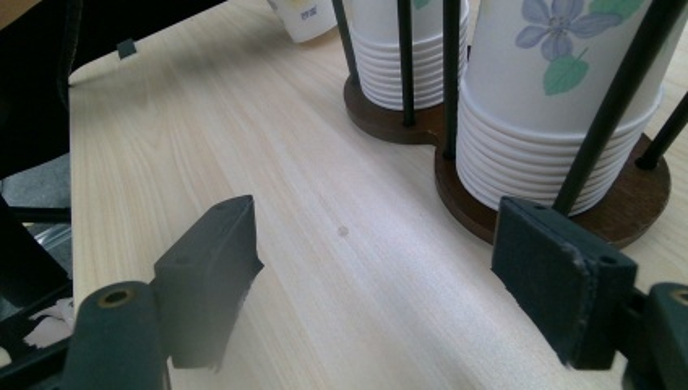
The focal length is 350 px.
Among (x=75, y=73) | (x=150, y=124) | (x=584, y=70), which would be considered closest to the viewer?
(x=584, y=70)

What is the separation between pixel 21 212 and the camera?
1.176 metres

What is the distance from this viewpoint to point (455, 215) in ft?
0.602

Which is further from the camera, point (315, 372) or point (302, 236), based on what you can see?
point (302, 236)

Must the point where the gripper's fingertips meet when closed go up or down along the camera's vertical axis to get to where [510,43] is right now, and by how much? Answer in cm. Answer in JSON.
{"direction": "up", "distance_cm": 5.6}

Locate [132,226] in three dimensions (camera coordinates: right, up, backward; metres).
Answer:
(-0.139, -0.021, -0.232)

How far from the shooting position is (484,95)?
0.452 feet

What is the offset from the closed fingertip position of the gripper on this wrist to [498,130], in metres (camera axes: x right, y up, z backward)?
(0.052, 0.031, -0.025)

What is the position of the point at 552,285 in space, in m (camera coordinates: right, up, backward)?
(0.045, -0.020, -0.076)

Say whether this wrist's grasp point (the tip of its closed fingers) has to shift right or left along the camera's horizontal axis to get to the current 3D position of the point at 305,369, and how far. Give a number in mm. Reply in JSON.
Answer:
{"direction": "left", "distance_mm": 25}

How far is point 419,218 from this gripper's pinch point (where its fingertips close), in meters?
0.085

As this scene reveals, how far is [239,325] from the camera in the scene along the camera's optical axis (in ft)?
0.569

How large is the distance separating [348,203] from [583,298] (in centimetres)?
14.7

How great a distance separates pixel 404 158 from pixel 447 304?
9.4 cm

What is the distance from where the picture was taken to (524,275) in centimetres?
8.6

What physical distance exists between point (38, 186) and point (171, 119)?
61.48 inches

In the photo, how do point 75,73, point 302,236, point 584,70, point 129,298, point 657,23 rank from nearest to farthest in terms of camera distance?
point 129,298 → point 657,23 → point 584,70 → point 302,236 → point 75,73

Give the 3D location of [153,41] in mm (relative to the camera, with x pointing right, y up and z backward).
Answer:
(-230, 185, -423)

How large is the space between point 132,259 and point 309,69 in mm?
203

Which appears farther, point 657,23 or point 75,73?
point 75,73

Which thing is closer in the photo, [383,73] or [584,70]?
[584,70]

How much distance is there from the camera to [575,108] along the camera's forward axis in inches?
4.58

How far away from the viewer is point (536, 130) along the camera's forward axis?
0.418ft

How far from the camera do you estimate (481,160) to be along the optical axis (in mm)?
158

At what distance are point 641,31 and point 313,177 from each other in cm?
17.0

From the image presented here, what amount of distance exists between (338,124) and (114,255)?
169 millimetres

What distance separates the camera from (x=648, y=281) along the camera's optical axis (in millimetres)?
148
